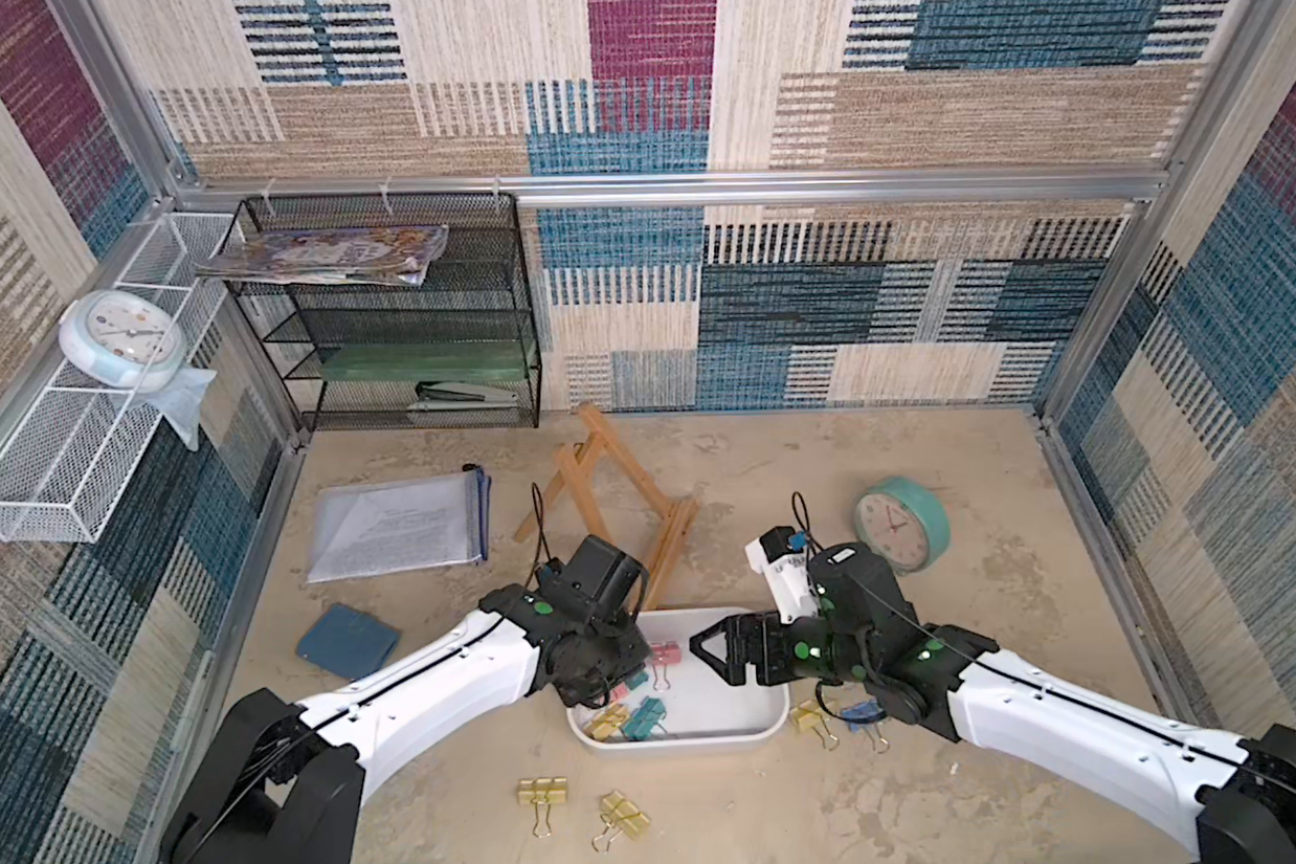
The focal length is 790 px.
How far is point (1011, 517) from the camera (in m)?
1.10
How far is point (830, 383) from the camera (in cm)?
123.7
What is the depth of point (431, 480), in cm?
116.1
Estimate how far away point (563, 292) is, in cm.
109.4
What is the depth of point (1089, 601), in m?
1.02
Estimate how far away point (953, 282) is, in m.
1.09
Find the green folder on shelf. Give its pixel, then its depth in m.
(469, 362), 1.024 m
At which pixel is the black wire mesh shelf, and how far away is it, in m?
(459, 346), 1.150 m
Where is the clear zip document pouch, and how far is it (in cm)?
(441, 519), 108.9 cm
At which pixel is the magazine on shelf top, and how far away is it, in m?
(315, 255), 0.891 m
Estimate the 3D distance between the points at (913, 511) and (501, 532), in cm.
53.6
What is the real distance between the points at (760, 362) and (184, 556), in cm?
82.0
